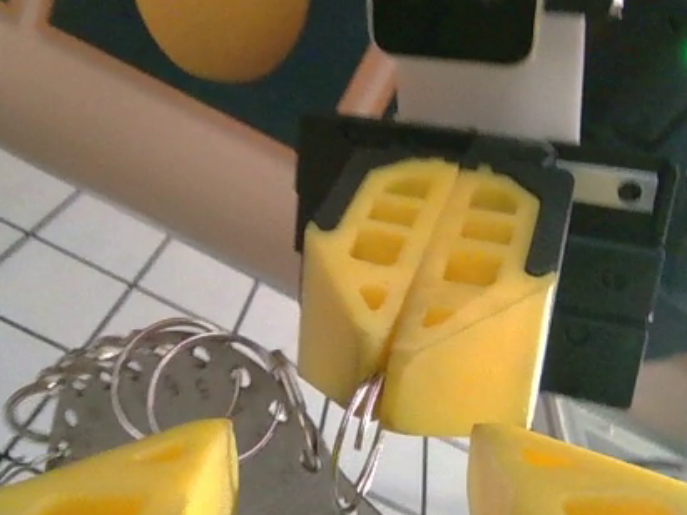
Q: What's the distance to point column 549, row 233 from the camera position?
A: ~134 mm
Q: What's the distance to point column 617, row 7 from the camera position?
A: ~154 mm
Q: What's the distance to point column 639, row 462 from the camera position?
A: ~756 mm
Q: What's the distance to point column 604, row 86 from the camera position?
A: ~225 mm
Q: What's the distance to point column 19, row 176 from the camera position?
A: ~631 mm
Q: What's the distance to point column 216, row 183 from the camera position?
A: ~731 mm
